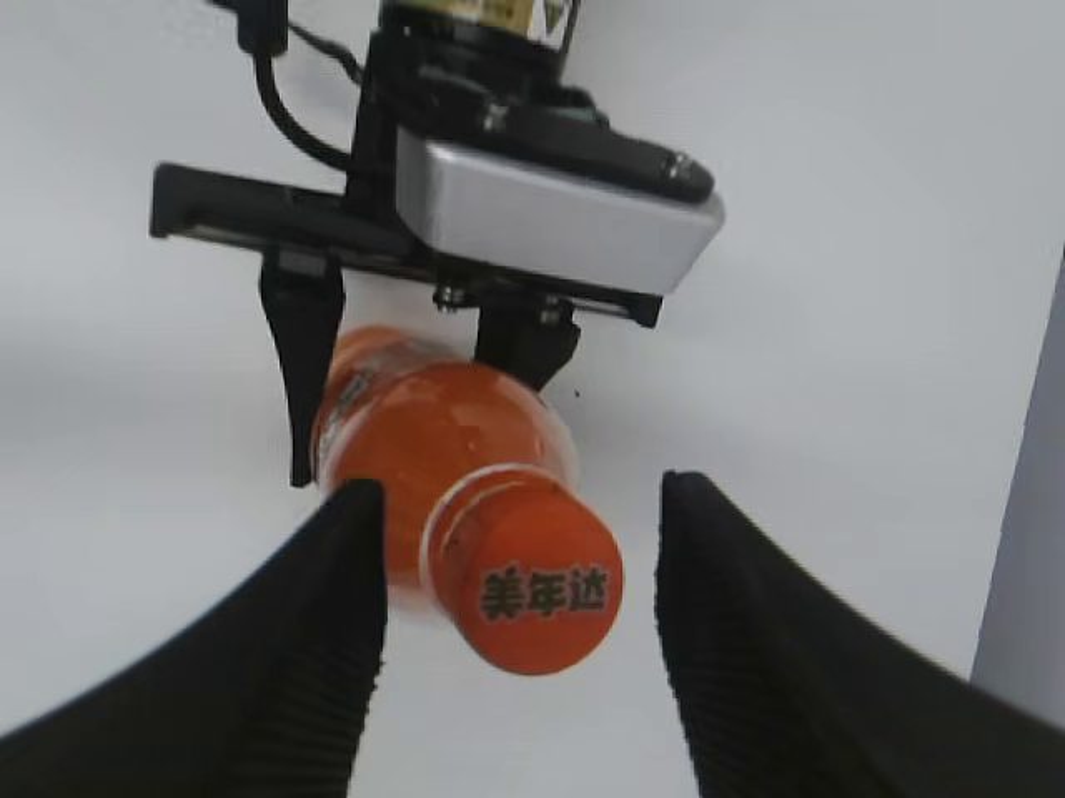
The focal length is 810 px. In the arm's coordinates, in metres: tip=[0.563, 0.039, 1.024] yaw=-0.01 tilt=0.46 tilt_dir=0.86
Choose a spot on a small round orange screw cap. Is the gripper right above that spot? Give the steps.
Small round orange screw cap: at (543, 586)
Where the gripper would land: (498, 513)
Offset right in the picture ≈ 0.007 m
Offset up in the picture ≈ -0.012 m
Picture right, in the arm's axes = (cos(yaw), sin(yaw)) = (cos(-0.01), sin(-0.01)) = (1.000, -0.010)
Picture up, in the arm's axes = (-sin(yaw), cos(yaw)) = (0.010, 1.000)
Move = offset right × picture right + offset up × picture up = 0.007 × (1.000, -0.010) + (-0.012) × (0.010, 1.000) = (0.007, -0.012) m
Target = tip + move = (0.563, 0.039) + (0.007, -0.012) = (0.570, 0.027) m
Length of the move = √(0.007² + (-0.012)²) = 0.014 m
Lined up (within 0.02 m)? 0.014 < 0.02, so yes
